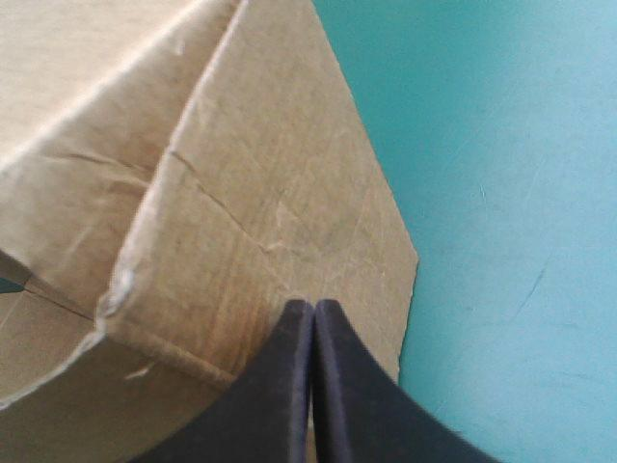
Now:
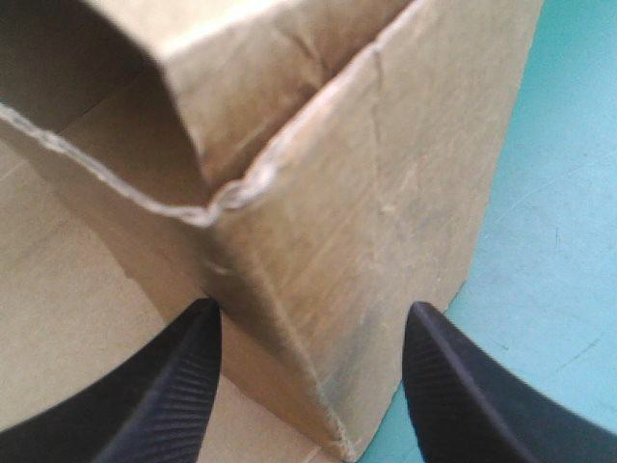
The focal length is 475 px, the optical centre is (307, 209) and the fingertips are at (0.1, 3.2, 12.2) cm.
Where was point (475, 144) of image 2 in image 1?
[336, 159]
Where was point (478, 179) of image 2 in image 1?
[365, 181]
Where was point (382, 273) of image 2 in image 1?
[305, 295]
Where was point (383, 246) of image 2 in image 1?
[289, 275]
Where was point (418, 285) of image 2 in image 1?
[361, 288]
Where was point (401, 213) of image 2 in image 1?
[293, 243]
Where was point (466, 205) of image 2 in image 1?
[367, 205]
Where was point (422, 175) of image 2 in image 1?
[294, 205]
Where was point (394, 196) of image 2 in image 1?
[274, 234]
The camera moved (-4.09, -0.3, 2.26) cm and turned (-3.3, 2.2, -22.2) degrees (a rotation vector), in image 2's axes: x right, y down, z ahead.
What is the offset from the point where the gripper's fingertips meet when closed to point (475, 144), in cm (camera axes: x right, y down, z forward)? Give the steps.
In image 1: (336, 159)
Lens distortion: small
Without the rotation = (336, 159) rotated by (3.3, -2.2, 22.2) degrees = (340, 143)
Parallax in x = 340 − 475 = -135 px
Pixels from centre = 340 − 307 = 33 px
Depth = (focal length × move right − pixels from centre × move ahead) / parallax = (475 × (-4.09) − 33 × 2.26) / (-135) = (-1942.75 − 74.58) / (-135) = -2017.33 / (-135) = 14.9 cm
Right of the camera = (x − centre x) × depth / focal length = (475 − 307) × 14.9 / 475 = 5.3 cm
Down from the camera = (y − centre y) × depth / focal length = (144 − 209) × 14.9 / 475 = -2.0 cm
From the fingertips = (right, down, depth) − fingertips = (5.3, -2.0, 14.9) − (0.1, 3.2, 12.2) = (5.2, -5.2, 2.7) cm
Between the fingers? no
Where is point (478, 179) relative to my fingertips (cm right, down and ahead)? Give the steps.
In image 1: (365, 181)
Lens distortion: small
Without the rotation = (365, 181) rotated by (3.3, -2.2, 22.2) degrees = (359, 175)
Parallax in x = 359 − 478 = -119 px
Pixels from centre = 359 − 307 = 52 px
Depth = (focal length × move right − pixels from centre × move ahead) / parallax = (475 × (-4.09) − 52 × 2.26) / (-119) = (-1942.75 − 117.52) / (-119) = -2060.27 / (-119) = 17.3 cm
Right of the camera = (x − centre x) × depth / focal length = (478 − 307) × 17.3 / 475 = 6.2 cm
Down from the camera = (y − centre y) × depth / focal length = (179 − 209) × 17.3 / 475 = -1.1 cm
From the fingertips = (right, down, depth) − fingertips = (6.2, -1.1, 17.3) − (0.1, 3.2, 12.2) = (6.1, -4.3, 5.1) cm
Between the fingers? no
